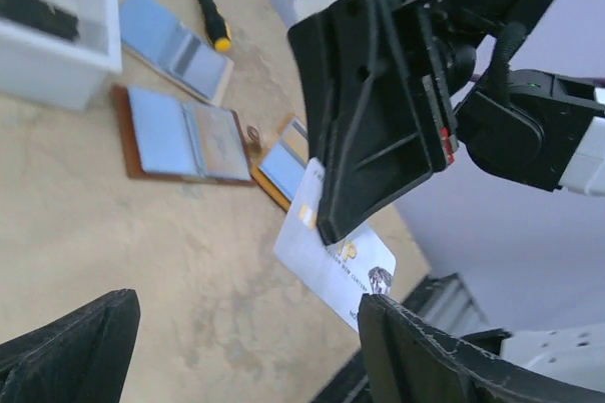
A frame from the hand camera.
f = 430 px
**Along the approach direction, how far must the gripper still advance to reach the thin pale card at (344,270)? Round it. Reply in plain English.**
About 4 centimeters along the axis.

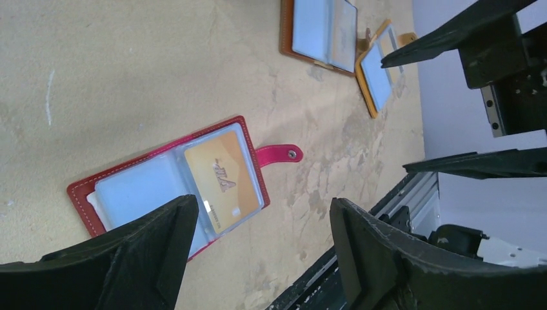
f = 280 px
**Along the approach direction, how far must the gripper still advance to reach the pink strap at (282,153)? Round it. Reply in plain English.**
About 12 centimeters along the axis.

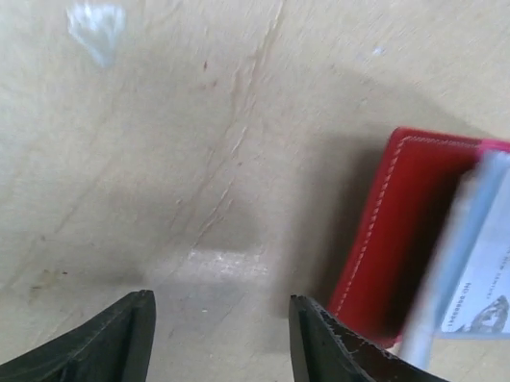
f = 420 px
**Along the approach direction, how far must the gripper still advance to reach the card holder at (427,159)? Round it. Reply in plain English.**
About 6 centimeters along the axis.

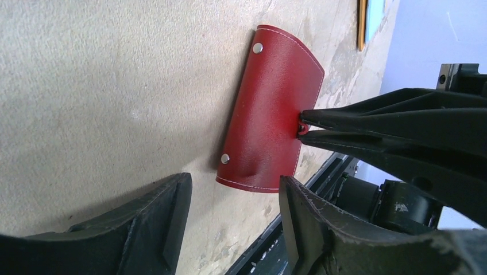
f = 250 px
**Along the approach direction, how far must the gripper still advance to reach the dark red card holder at (285,73)? Round it. Reply in plain English.**
About 6 centimeters along the axis.

